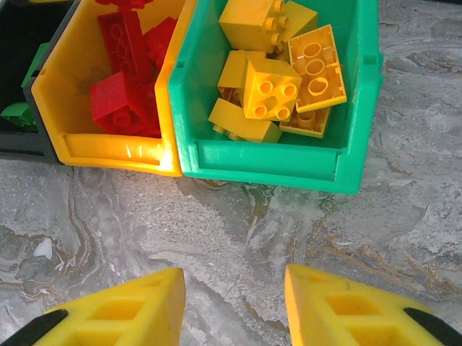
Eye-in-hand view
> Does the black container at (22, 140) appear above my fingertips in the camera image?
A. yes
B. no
A
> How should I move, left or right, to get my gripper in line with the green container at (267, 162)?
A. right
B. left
A
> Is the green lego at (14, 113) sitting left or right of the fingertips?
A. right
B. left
B
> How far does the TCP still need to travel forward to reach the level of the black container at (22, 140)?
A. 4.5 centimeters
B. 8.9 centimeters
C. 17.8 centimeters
C
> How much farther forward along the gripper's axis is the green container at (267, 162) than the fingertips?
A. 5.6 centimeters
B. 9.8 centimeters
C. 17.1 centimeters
B
